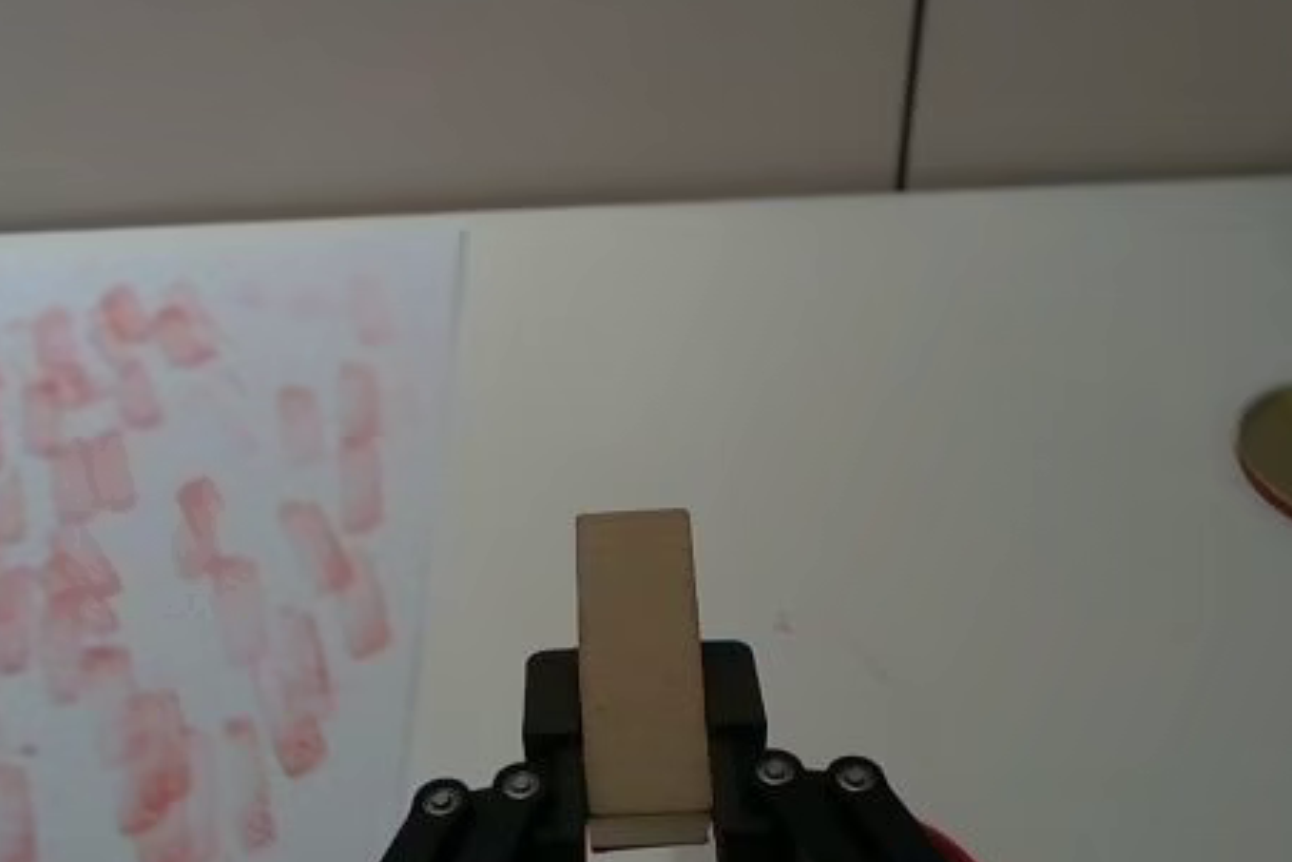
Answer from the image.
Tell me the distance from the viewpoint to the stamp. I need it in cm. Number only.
16.5
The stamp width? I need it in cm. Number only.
1.8
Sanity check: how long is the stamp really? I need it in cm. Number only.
4.9
